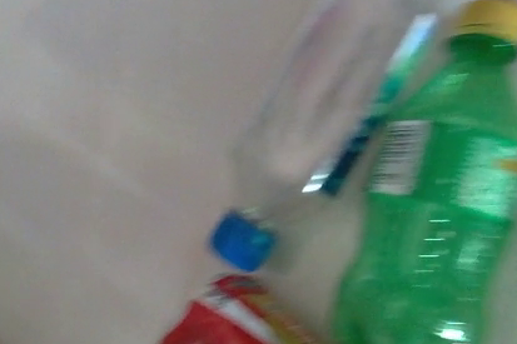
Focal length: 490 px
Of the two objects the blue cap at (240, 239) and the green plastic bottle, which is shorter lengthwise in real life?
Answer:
The blue cap.
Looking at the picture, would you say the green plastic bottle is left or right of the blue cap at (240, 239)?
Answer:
Right.
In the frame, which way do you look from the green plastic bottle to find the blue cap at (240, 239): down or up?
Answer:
Down.
